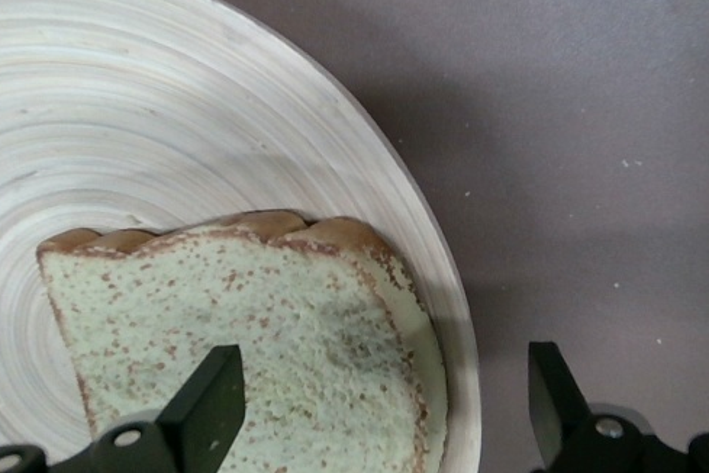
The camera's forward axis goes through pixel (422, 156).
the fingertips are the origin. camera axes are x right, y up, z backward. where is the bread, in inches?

(-0.9, 0.6, -0.4)

